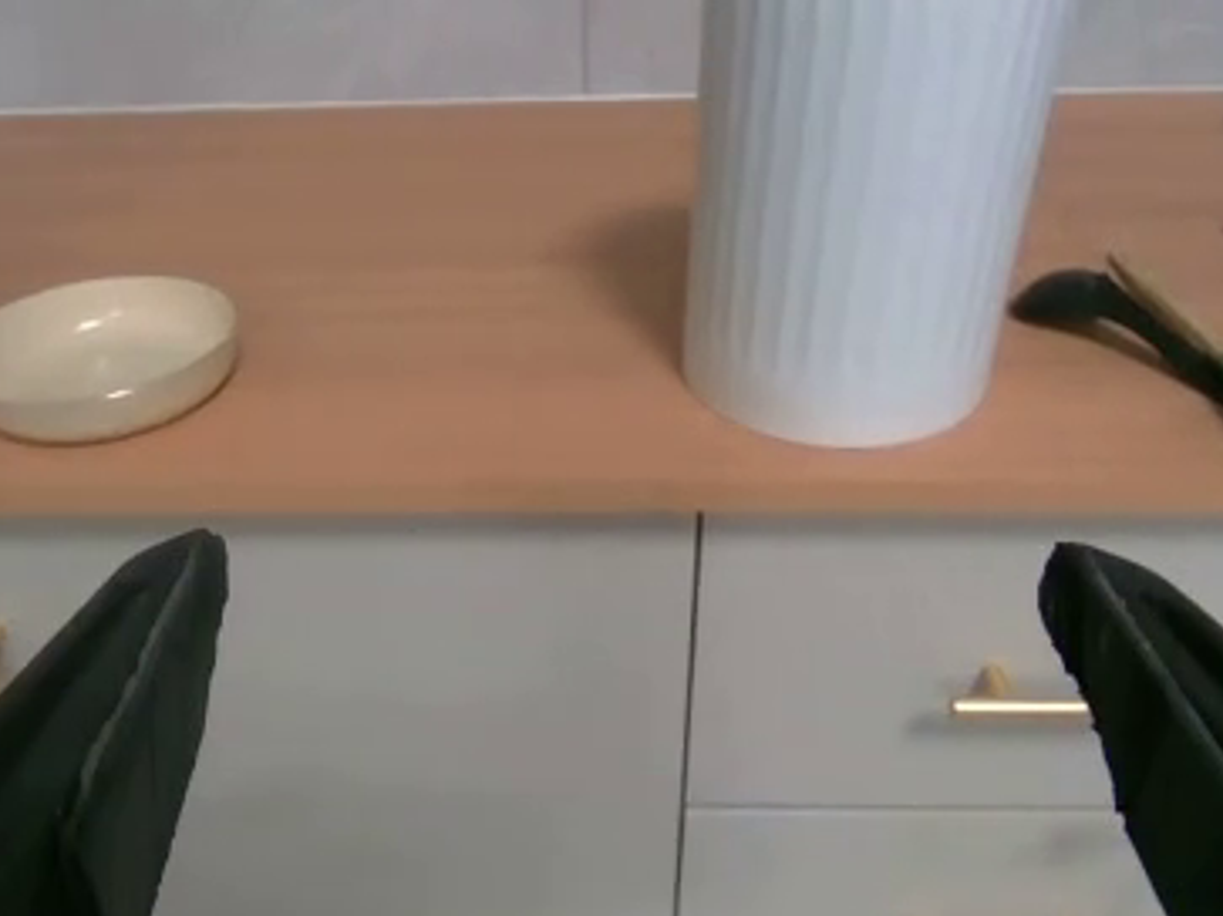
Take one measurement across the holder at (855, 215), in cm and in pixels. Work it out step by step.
Actual size: about 13.3 cm
Endpoints: (694, 206), (1023, 225)
Size in pixels = sqrt((1023 - 694)^2 + (225 - 206)^2) = 330 px
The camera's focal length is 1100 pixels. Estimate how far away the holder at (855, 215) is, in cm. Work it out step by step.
Distance = focal length * actual size / size in pixels = 1100 * 13.3 / 330 = 44.3 cm
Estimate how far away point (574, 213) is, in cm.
71.5
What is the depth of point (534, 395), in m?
0.52
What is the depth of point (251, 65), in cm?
91.8
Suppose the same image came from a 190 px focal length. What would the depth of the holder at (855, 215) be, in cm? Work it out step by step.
Distance = focal length * actual size / size in pixels = 190 * 13.3 / 330 = 7.7 cm
